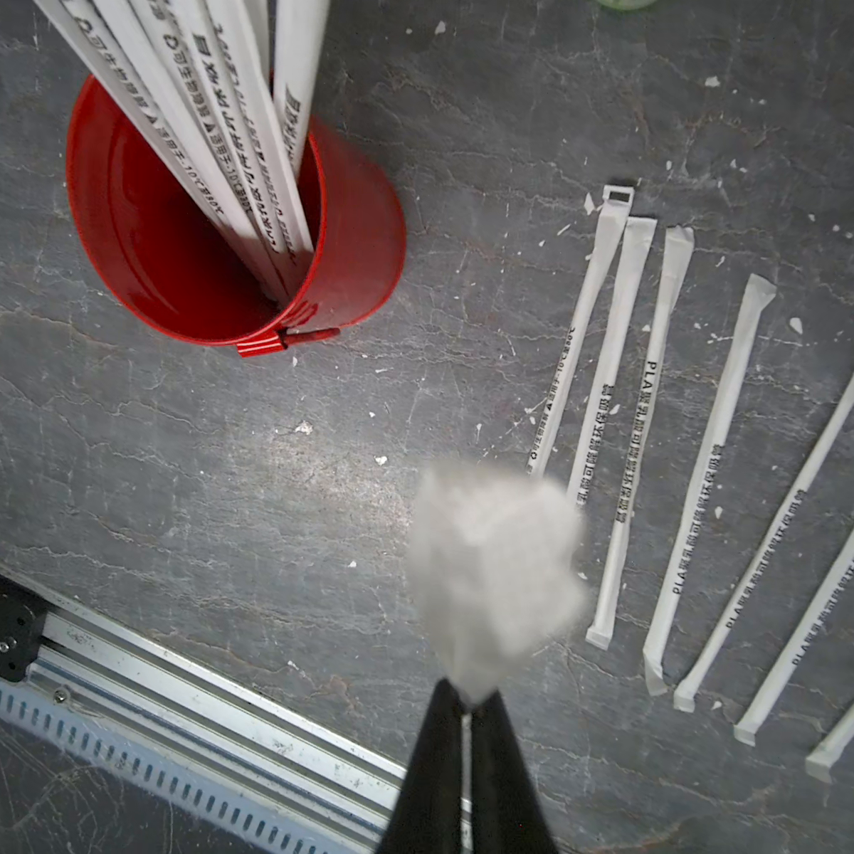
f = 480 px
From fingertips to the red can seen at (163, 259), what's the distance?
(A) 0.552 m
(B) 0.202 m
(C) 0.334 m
(B)
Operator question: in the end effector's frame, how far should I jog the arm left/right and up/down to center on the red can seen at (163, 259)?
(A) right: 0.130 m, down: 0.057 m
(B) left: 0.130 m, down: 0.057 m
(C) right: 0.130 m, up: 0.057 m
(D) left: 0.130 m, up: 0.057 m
(D)
